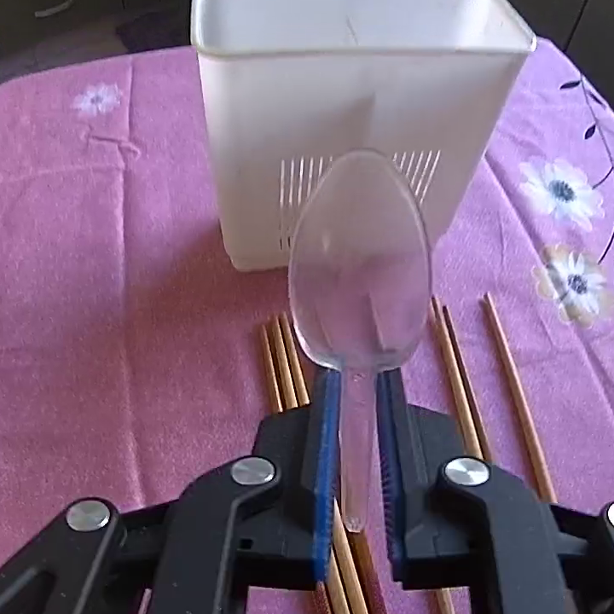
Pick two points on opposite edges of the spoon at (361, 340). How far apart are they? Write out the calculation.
Actual span: about 3.2 cm
Opposite edges: (299, 340), (419, 340)
Apparent span = 419 - 299 = 120 px
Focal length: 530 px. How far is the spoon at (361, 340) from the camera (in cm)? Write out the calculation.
Depth = focal length * actual span / apparent span = 530 * 3.2 / 120 = 14.1 cm
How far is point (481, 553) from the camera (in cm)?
6.5
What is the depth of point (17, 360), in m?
0.257
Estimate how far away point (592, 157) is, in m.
0.421
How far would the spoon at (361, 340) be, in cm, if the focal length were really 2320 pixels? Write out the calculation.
Depth = focal length * actual span / apparent span = 2320 * 3.2 / 120 = 61.9 cm
